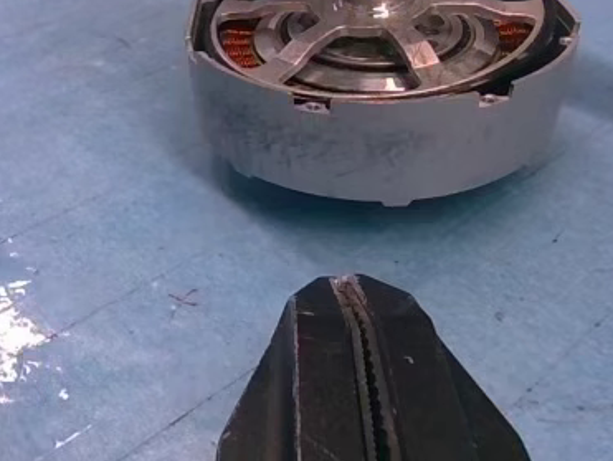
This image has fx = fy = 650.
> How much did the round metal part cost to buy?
I can't tell its price from the photo.
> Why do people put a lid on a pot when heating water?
A lid keeps heat and steam in, so the water boils faster.
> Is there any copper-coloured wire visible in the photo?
Yes, copper-coloured wire can be seen through the openings in the round metal part.
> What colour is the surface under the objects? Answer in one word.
Blue
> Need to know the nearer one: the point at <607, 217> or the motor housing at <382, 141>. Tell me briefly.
The nearer one is the motor housing at <382, 141>.
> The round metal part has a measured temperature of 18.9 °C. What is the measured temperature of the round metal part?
18.9 °C
